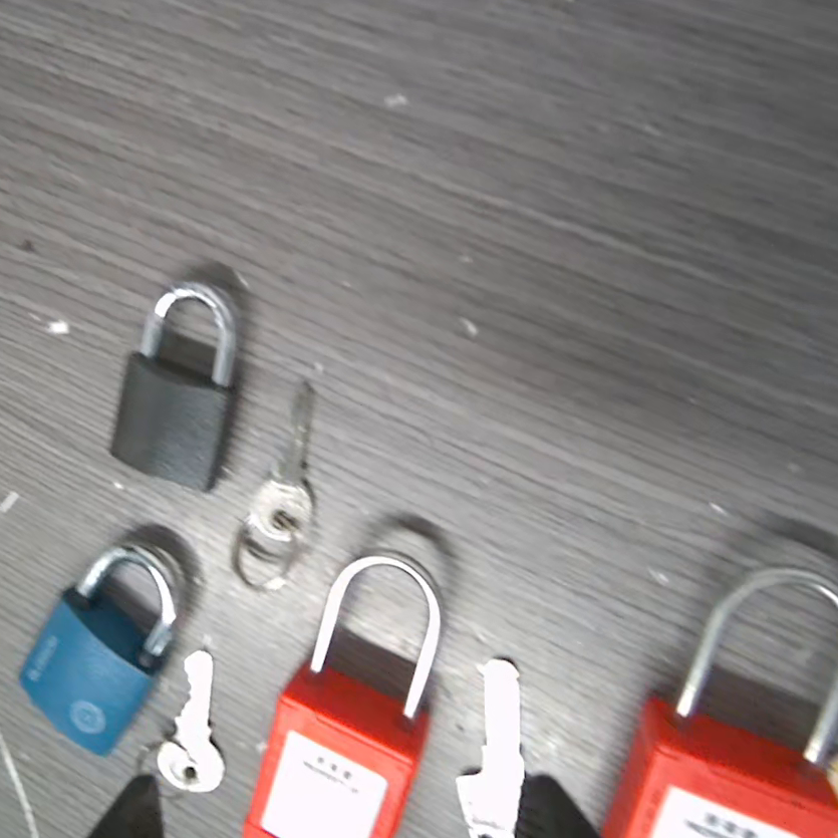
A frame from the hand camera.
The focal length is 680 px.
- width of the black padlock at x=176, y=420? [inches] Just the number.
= 1.2
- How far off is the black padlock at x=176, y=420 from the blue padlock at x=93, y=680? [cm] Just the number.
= 7.9
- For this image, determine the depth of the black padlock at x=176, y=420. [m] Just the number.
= 0.179
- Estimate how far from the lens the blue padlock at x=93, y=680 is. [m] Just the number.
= 0.198
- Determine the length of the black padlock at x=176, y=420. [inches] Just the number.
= 2.1
